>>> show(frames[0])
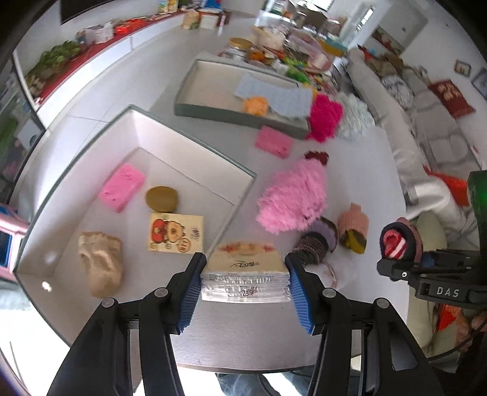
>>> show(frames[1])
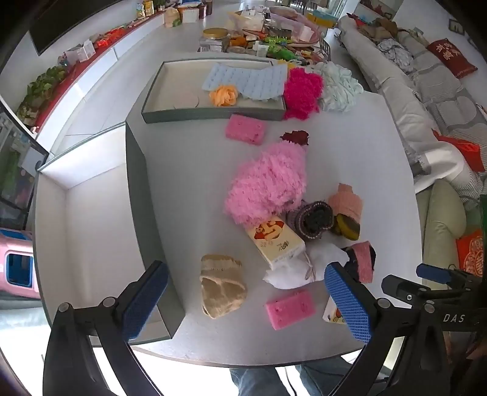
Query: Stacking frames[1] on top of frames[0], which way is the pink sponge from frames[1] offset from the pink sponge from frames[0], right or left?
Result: Right
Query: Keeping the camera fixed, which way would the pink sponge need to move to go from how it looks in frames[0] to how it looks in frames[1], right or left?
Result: Right
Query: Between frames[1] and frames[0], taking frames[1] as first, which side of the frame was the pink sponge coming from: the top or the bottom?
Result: The bottom
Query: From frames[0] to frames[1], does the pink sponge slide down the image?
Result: Yes
